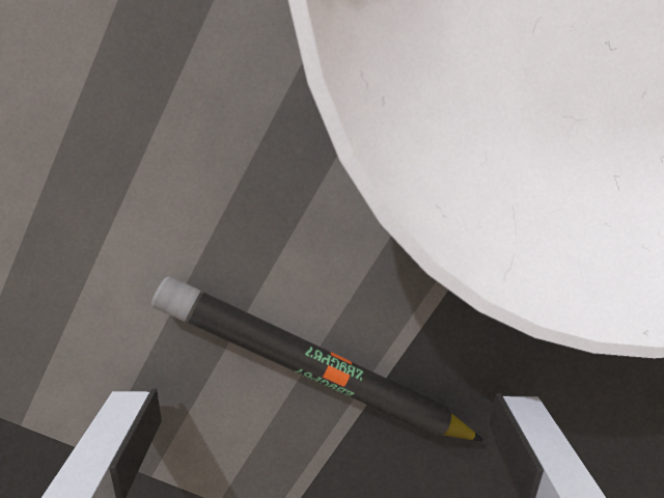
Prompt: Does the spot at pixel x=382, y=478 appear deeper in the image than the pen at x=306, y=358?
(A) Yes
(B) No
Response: A

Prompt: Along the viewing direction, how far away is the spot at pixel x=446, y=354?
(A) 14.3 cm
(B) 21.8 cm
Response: A

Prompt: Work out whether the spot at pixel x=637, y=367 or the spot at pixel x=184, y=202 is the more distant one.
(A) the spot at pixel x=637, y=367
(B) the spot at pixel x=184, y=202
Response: A

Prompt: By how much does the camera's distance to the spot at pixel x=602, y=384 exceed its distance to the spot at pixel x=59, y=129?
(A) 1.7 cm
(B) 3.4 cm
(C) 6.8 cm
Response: B

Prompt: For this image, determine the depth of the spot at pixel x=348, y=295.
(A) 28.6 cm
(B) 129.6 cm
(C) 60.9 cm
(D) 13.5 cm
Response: D

